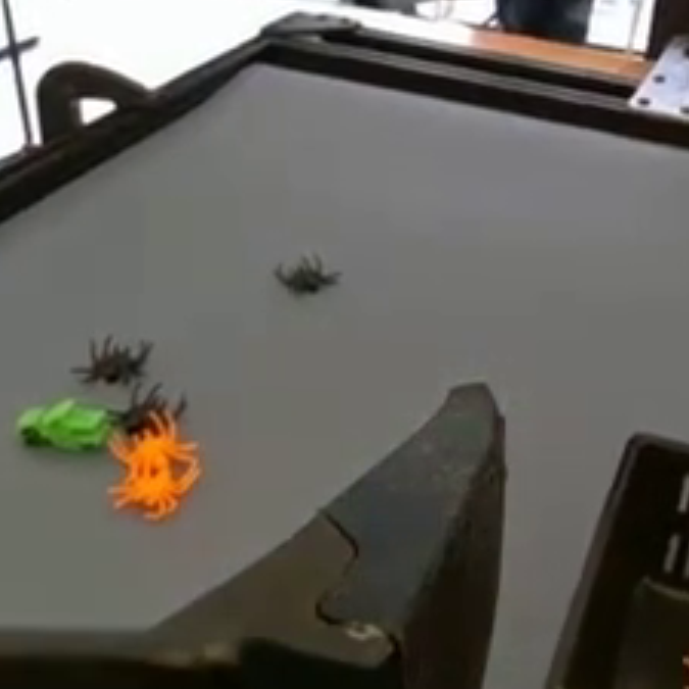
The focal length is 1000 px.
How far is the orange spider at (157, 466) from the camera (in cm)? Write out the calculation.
Real span ~ 2.8 cm
Opposite edges: (124, 466), (200, 466)
Span in pixels = 200 - 124 = 76 px
Depth = focal length * real span / span in pixels = 1000 * 2.8 / 76 = 36.8 cm
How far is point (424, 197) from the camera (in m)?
0.590
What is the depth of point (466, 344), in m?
0.466
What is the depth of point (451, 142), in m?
0.659
